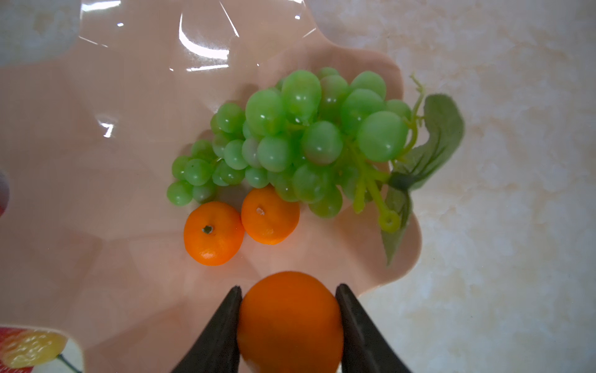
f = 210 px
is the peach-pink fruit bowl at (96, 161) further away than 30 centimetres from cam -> no
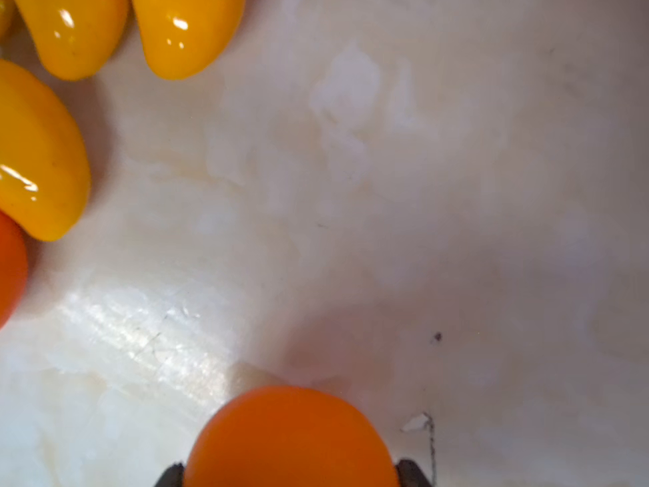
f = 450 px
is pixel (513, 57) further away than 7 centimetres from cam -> yes
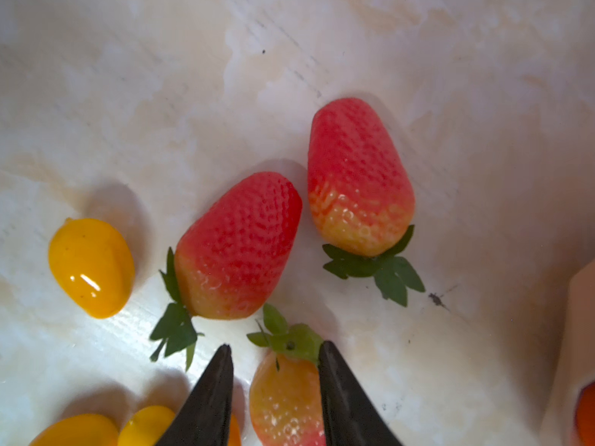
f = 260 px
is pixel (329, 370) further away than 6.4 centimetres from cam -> yes
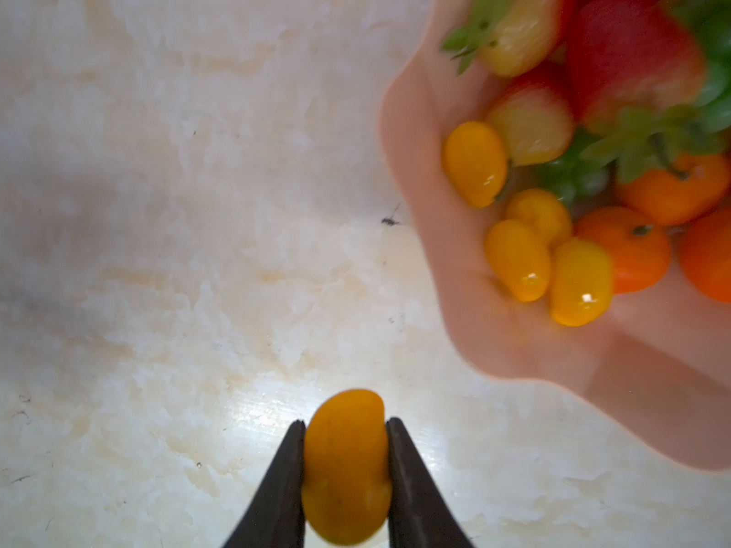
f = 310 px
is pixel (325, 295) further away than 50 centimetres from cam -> no
